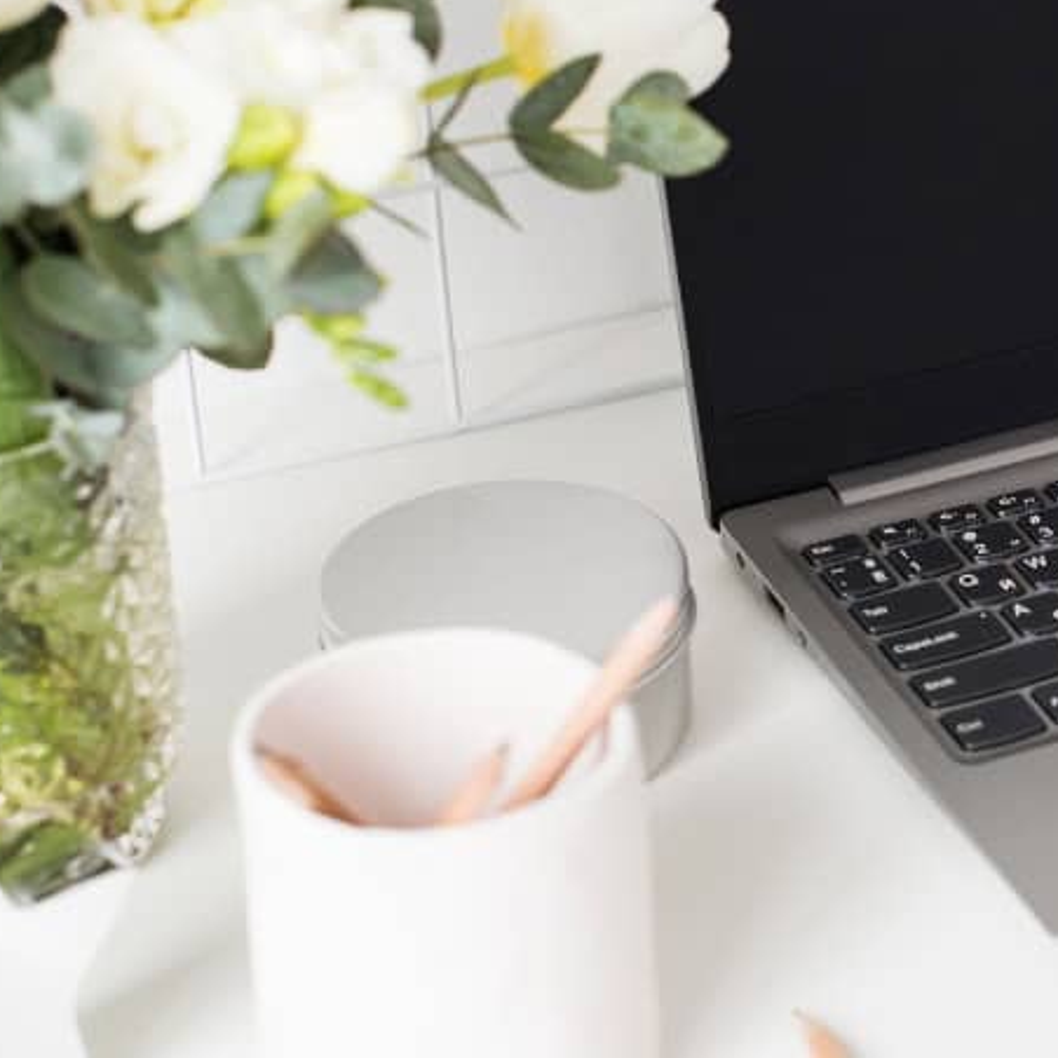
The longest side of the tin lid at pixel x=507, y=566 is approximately 0.09 metres.
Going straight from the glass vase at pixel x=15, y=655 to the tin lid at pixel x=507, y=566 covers 0.14 metres.
